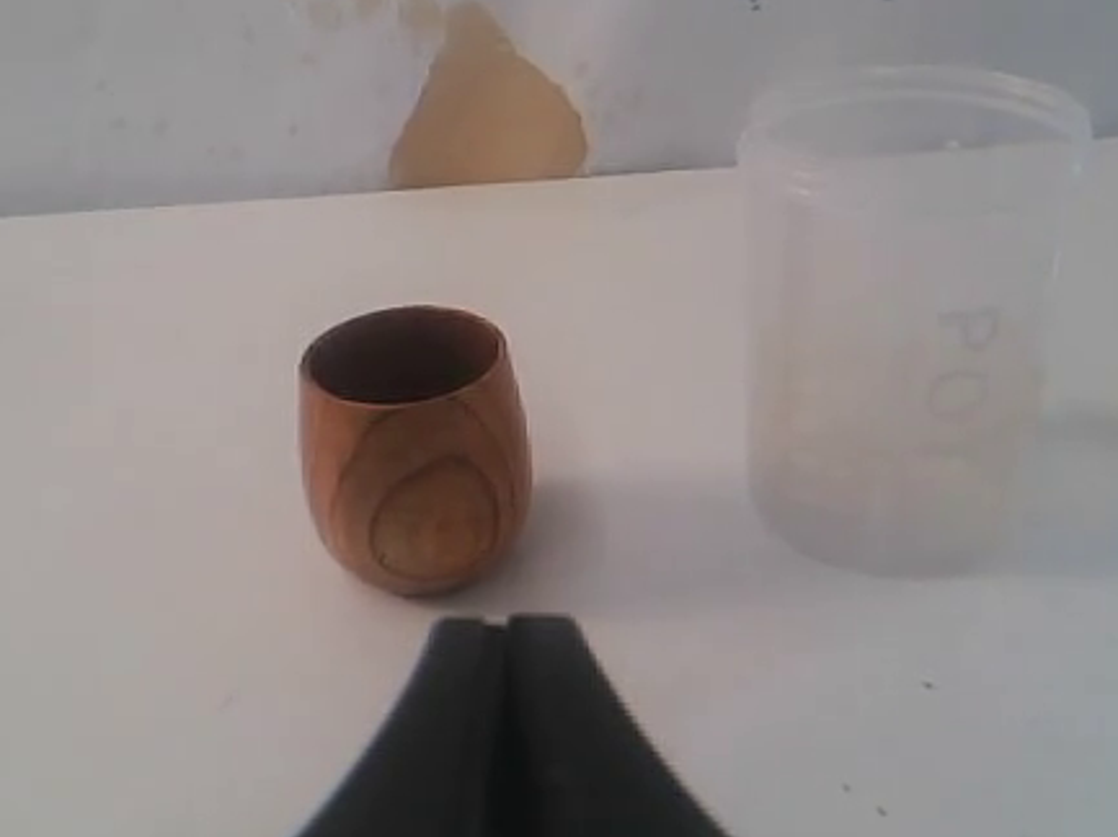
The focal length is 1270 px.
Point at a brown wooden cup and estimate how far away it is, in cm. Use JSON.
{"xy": [411, 448], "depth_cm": 37.3}
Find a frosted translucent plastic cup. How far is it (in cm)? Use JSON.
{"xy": [910, 316], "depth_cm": 36.0}
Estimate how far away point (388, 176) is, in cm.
73.7
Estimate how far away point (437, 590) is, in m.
0.401
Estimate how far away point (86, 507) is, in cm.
46.5
